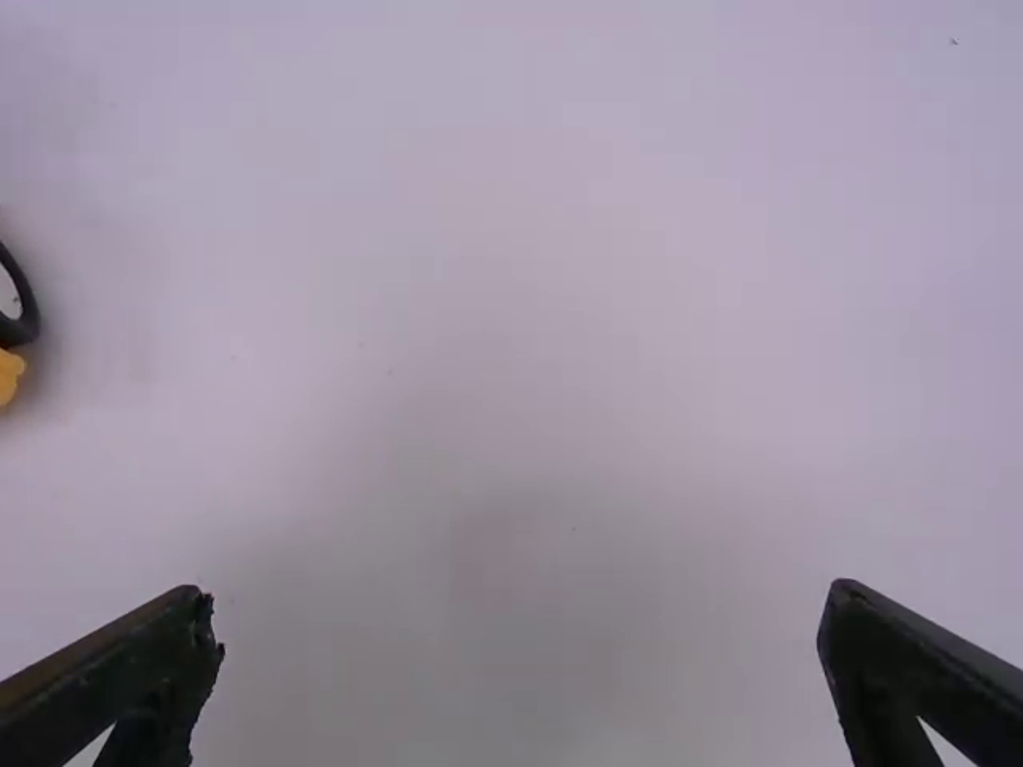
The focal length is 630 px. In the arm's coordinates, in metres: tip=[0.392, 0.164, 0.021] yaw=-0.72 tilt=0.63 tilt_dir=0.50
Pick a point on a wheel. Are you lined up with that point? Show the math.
Wheel: pixel (18, 301)
Spot straight below the gripper: (459, 568)
Gap right in the picture ~ -0.093 m
Gap up in the picture ~ 0.059 m
Picture right, in the arm's axes = (cos(yaw), sin(yaw)) = (cos(-0.72), sin(-0.72)) = (0.752, -0.659)
Picture up, in the arm's axes = (-sin(yaw), cos(yaw)) = (0.659, 0.752)
Move = gap right * picture right + gap up * picture up = -0.093 * (0.752, -0.659) + 0.059 * (0.659, 0.752) = (-0.031, 0.106) m
Target = tip + move = (0.392, 0.164) + (-0.031, 0.106) = (0.361, 0.270) m
Distance to move = sqrt((-0.031)**2 + 0.106**2) = 0.110 m
Lined up (within 0.02 m)? 0.110 >= 0.02, so no
